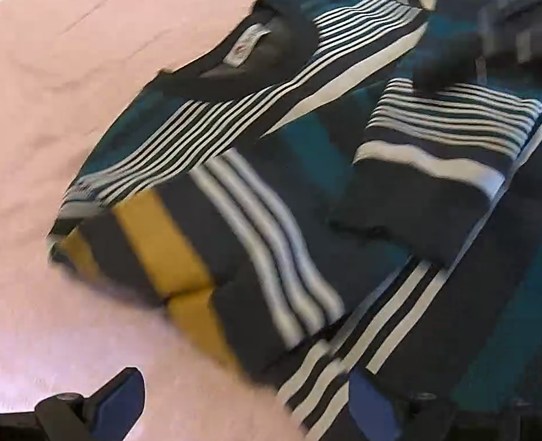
**Question:** Estimate how far from the lens point (279, 166) is. A rough figure will do. Reply in plain English.
**Answer:** It's 0.30m away.

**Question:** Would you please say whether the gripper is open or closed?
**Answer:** It is open

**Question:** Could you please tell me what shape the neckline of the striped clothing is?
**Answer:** Rounded, curved

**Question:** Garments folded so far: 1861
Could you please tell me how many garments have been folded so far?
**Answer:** 1861 garments

**Question:** Depth check: which is nearer the camera, point (450, 100) or the sweater at pixel (371, 225)? Reply in plain English.
**Answer:** The sweater at pixel (371, 225), by the look of it.

**Question:** Camera-to-point (58, 73) range? A rough figure will do. Reply in plain English.
**Answer:** 0.49m.

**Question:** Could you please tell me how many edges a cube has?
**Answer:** Twelve edges

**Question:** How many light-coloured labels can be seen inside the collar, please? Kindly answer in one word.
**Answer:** One

**Question:** Point (44, 10) vs point (160, 116): how much deeper into the scene is the first? A rough figure will do. Reply in plain English.
**Answer:** by 0.27m

